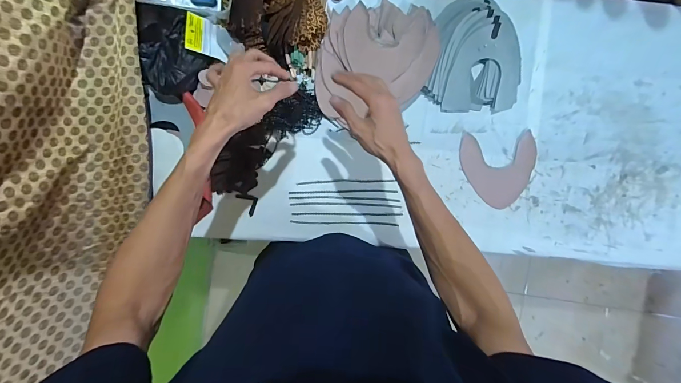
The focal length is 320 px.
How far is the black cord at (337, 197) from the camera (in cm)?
68.3
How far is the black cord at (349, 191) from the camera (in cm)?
68.3
